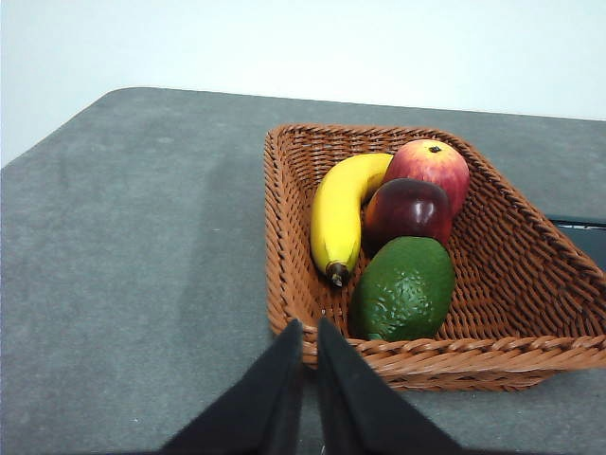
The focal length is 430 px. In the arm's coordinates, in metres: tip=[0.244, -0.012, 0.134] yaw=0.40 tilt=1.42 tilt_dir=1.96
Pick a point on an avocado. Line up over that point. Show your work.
Avocado: at (406, 289)
Going straight down, the gripper lands: below the picture
Error right in the picture ≈ 0.054 m
Error up in the picture ≈ 0.091 m
Picture right, in the arm's axes = (cos(yaw), sin(yaw)) = (cos(0.40), sin(0.40)) = (0.921, 0.389)
Picture up, in the arm's axes = (-sin(yaw), cos(yaw)) = (-0.389, 0.921)
Move = error right × picture right + error up × picture up = 0.054 × (0.921, 0.389) + 0.091 × (-0.389, 0.921) = (0.014, 0.105) m
New position = tip + move = (0.244, -0.012) + (0.014, 0.105) = (0.258, 0.093) m
Distance to move = √(0.014² + 0.105²) = 0.106 m
Lined up before moving (within 0.02 m)? 0.106 ≥ 0.02, so no
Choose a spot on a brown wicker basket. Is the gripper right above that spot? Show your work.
Brown wicker basket: at (285, 246)
Going straight down, the gripper lands: below the picture
Error right in the picture ≈ -0.013 m
Error up in the picture ≈ 0.115 m
Picture right, in the arm's axes = (cos(yaw), sin(yaw)) = (cos(0.40), sin(0.40)) = (0.921, 0.389)
Picture up, in the arm's axes = (-sin(yaw), cos(yaw)) = (-0.389, 0.921)
Move = error right × picture right + error up × picture up = -0.013 × (0.921, 0.389) + 0.115 × (-0.389, 0.921) = (-0.057, 0.101) m
New position = tip + move = (0.244, -0.012) + (-0.057, 0.101) = (0.187, 0.089) m
Distance to move = √((-0.057)² + 0.101²) = 0.116 m
Lined up (within 0.02 m)? 0.116 ≥ 0.02, so no
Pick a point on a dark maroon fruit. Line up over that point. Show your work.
Dark maroon fruit: at (409, 211)
Going straight down, the gripper lands: below the picture
Error right in the picture ≈ 0.069 m
Error up in the picture ≈ 0.168 m
Picture right, in the arm's axes = (cos(yaw), sin(yaw)) = (cos(0.40), sin(0.40)) = (0.921, 0.389)
Picture up, in the arm's axes = (-sin(yaw), cos(yaw)) = (-0.389, 0.921)
Move = error right × picture right + error up × picture up = 0.069 × (0.921, 0.389) + 0.168 × (-0.389, 0.921) = (-0.002, 0.182) m
New position = tip + move = (0.244, -0.012) + (-0.002, 0.182) = (0.242, 0.170) m
Distance to move = √((-0.002)² + 0.182²) = 0.182 m
Lined up before moving (within 0.02 m)? 0.182 ≥ 0.02, so no
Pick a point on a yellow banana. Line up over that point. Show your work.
Yellow banana: at (340, 213)
Going straight down, the gripper lands: below the picture
Error right in the picture ≈ 0.023 m
Error up in the picture ≈ 0.181 m
Picture right, in the arm's axes = (cos(yaw), sin(yaw)) = (cos(0.40), sin(0.40)) = (0.921, 0.389)
Picture up, in the arm's axes = (-sin(yaw), cos(yaw)) = (-0.389, 0.921)
Move = error right × picture right + error up × picture up = 0.023 × (0.921, 0.389) + 0.181 × (-0.389, 0.921) = (-0.049, 0.176) m
New position = tip + move = (0.244, -0.012) + (-0.049, 0.176) = (0.195, 0.164) m
Distance to move = √((-0.049)² + 0.176²) = 0.183 m
Lined up before moving (within 0.02 m)? 0.183 ≥ 0.02, so no
